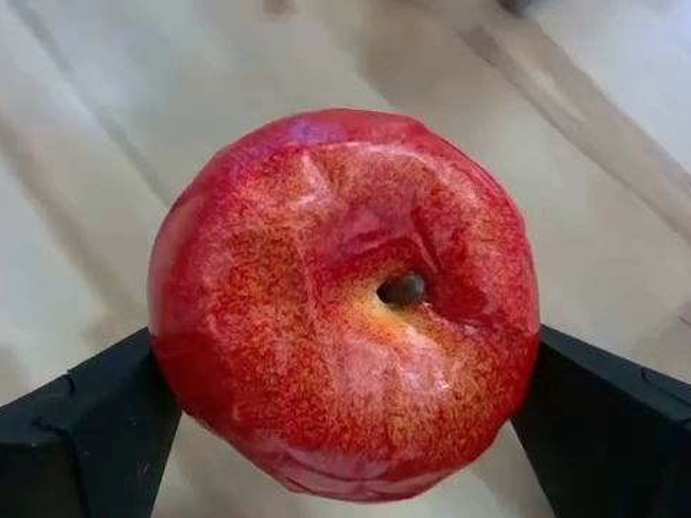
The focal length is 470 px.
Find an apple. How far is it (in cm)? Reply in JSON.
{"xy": [345, 315], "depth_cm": 7.6}
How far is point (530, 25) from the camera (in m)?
0.167
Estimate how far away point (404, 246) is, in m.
0.079
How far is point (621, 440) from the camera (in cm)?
6.6
